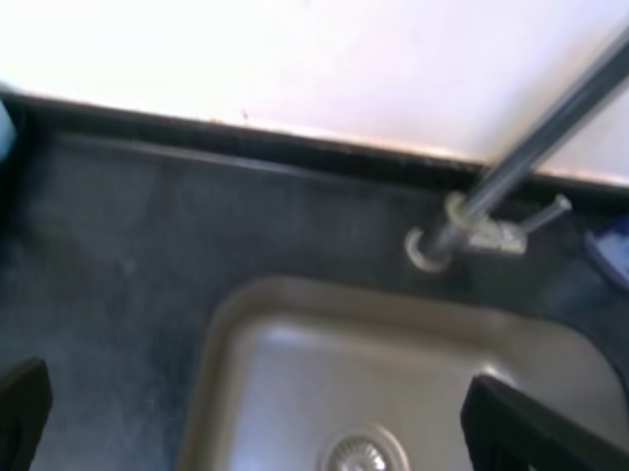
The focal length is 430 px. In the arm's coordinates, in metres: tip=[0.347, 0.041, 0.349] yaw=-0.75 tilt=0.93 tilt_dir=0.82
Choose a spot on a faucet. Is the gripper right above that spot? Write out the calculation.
Faucet: pixel (548, 131)
Going straight down, the gripper lands at: (254, 426)
Gap right in the image ≈ 0.185 m
Gap up in the image ≈ 0.175 m
Image right, in the arm's axes = (cos(yaw), sin(yaw)) = (cos(-0.75), sin(-0.75)) = (0.732, -0.682)
Image up, in the arm's axes = (-sin(yaw), cos(yaw)) = (0.682, 0.732)
Move = gap right × image right + gap up × image up = 0.185 × (0.732, -0.682) + 0.175 × (0.682, 0.732) = (0.255, 0.002) m
Target = tip + move = (0.347, 0.041) + (0.255, 0.002) = (0.602, 0.043) m
Distance to move = √(0.255² + 0.002²) = 0.255 m
Lined up (within 0.02 m)? 0.255 ≥ 0.02, so no
